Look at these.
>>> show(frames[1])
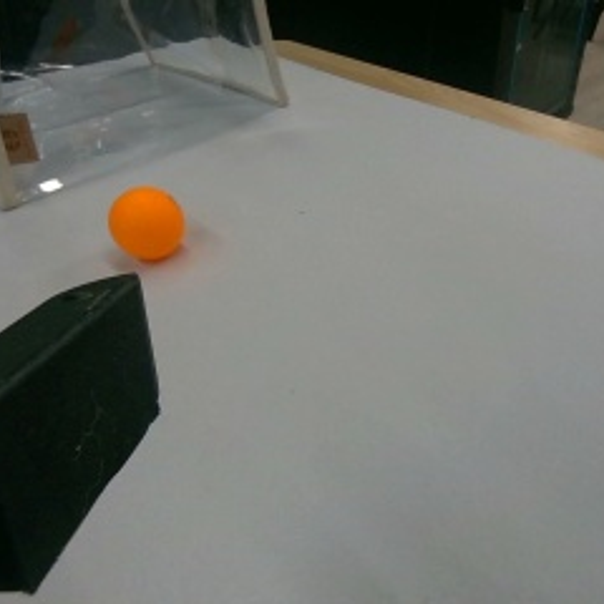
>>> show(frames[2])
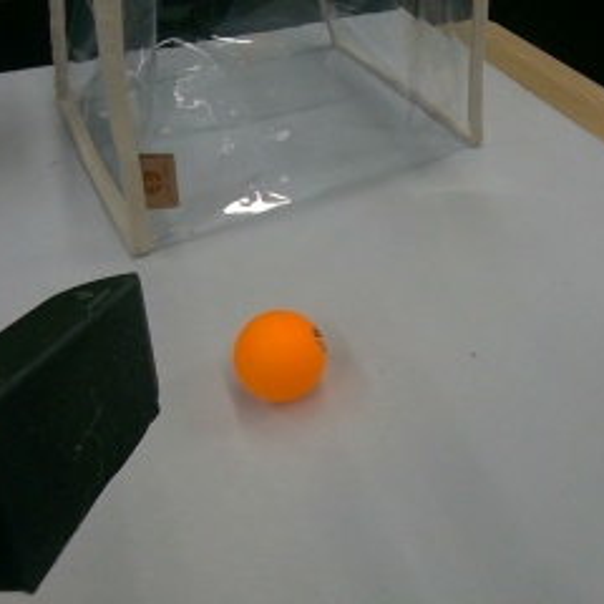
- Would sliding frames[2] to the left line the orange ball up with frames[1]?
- yes
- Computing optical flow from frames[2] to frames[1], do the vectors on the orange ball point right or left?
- left
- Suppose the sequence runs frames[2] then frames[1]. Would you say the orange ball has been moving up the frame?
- yes
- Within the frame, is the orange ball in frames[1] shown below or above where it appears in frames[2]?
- above
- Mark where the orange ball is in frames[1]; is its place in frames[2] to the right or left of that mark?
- right
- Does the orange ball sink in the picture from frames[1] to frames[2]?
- yes
